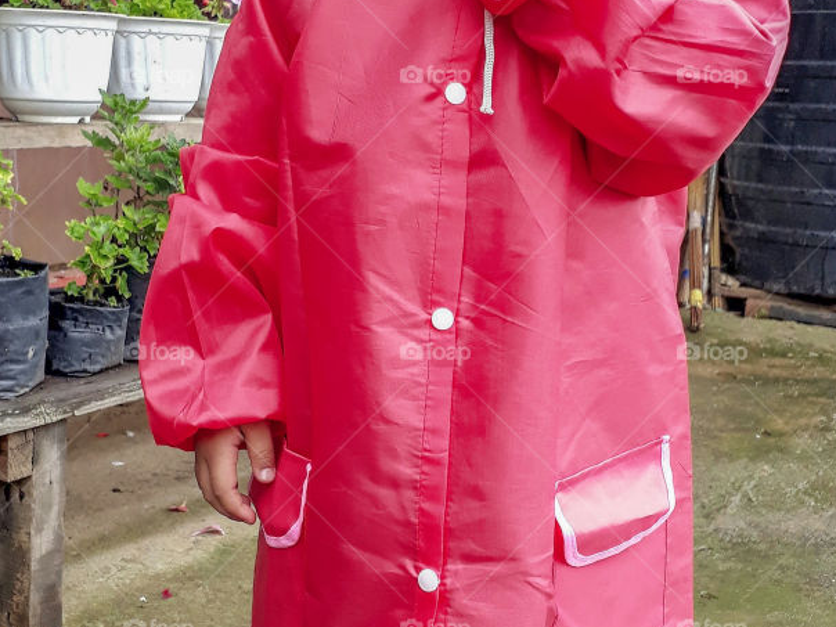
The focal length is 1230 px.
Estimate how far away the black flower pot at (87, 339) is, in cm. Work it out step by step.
Endpoints: (63, 291), (63, 376)
Real span ≈ 17.5 cm
Apparent span = 376 - 291 = 85 px
Distance from the camera = focal length · real span / apparent span = 1230 · 17.5 / 85 = 253.2 cm
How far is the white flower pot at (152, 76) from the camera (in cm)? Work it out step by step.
Endpoints: (158, 17), (158, 123)
Real span ≈ 25.1 cm
Apparent span = 123 - 17 = 106 px
Distance from the camera = focal length · real span / apparent span = 1230 · 25.1 / 106 = 291.3 cm
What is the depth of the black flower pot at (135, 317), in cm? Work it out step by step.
Endpoints: (140, 269), (131, 362)
Real span ≈ 20.5 cm
Apparent span = √((140 - 131)² + (362 - 269)²) = 93 px
Distance from the camera = focal length · real span / apparent span = 1230 · 20.5 / 93 = 271.1 cm
